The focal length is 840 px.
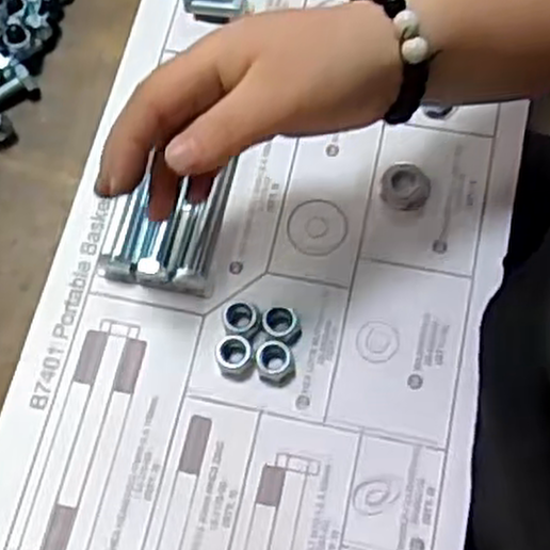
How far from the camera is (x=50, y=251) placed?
1.455ft

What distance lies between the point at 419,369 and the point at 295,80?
0.159m

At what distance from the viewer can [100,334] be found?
16.40 inches

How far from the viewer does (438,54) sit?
33.3cm

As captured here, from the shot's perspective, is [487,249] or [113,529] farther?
[487,249]

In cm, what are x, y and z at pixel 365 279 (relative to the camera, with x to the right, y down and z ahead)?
(4.5, 0.2, 42.4)

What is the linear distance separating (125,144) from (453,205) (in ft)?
0.588

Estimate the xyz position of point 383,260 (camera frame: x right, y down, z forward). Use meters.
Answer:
(0.055, -0.007, 0.427)

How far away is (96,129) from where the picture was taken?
46.1cm

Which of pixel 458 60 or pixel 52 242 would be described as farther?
pixel 52 242

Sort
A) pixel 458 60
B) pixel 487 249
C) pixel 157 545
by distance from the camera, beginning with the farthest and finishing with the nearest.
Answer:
pixel 487 249, pixel 157 545, pixel 458 60

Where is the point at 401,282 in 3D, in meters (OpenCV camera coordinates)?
(0.063, 0.004, 0.422)

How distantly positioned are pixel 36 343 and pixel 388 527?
19.1cm

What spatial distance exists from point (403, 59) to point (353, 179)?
0.110m

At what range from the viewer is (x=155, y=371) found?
0.409 metres

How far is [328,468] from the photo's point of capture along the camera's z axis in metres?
0.390

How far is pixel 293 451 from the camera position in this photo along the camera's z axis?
0.393 meters

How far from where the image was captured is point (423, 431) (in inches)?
15.44

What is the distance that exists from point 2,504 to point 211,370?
0.116 metres

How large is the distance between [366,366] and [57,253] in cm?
16.9

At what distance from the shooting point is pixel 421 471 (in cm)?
38.5

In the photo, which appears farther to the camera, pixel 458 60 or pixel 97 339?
pixel 97 339

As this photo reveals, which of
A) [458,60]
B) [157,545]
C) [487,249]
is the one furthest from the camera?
[487,249]
